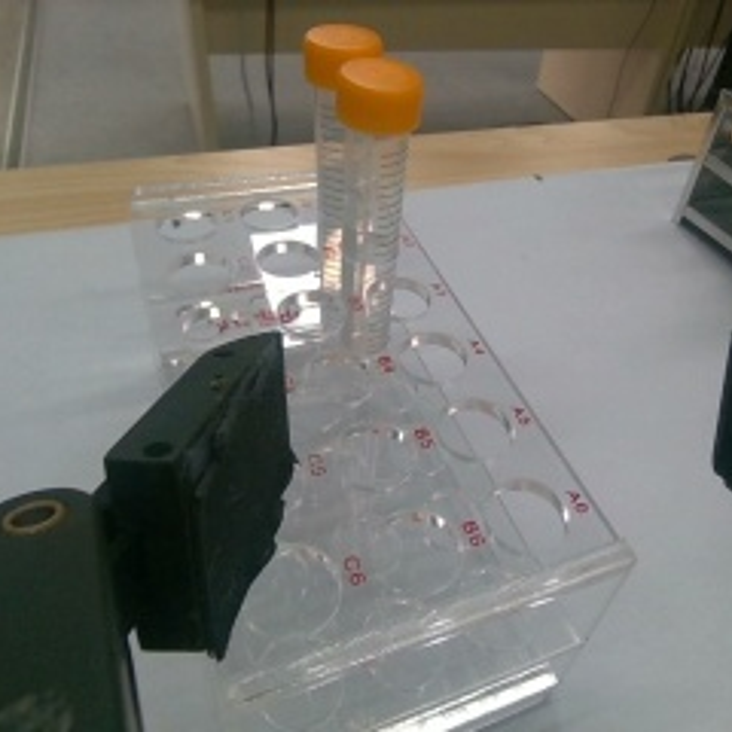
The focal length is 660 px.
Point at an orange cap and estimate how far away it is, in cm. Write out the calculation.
Location: (379, 83)
Edges: (340, 96), (422, 96)
Apparent span = 422 - 340 = 82 px
Real span ~ 1.9 cm
Depth = focal length * real span / apparent span = 660 * 1.9 / 82 = 15.3 cm
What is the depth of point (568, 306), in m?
0.299
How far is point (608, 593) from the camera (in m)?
0.137
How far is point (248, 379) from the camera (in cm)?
8.5
